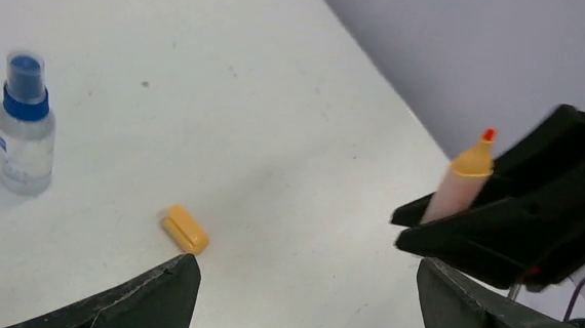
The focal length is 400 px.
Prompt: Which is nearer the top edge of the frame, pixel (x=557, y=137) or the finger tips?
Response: Pixel (x=557, y=137) is nearer the top of the frame than the finger tips.

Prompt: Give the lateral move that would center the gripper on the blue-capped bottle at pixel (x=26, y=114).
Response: 17.3 centimetres to the left or so.

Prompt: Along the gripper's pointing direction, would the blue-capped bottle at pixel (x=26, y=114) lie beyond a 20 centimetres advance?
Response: no

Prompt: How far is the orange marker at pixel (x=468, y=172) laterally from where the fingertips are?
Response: 8.2 centimetres to the right to line up with the orange marker at pixel (x=468, y=172).

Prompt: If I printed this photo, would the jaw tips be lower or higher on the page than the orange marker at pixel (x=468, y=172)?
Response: The jaw tips are lower in the photo.

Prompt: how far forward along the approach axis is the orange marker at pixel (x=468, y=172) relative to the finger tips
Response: The orange marker at pixel (x=468, y=172): 7.0 centimetres.

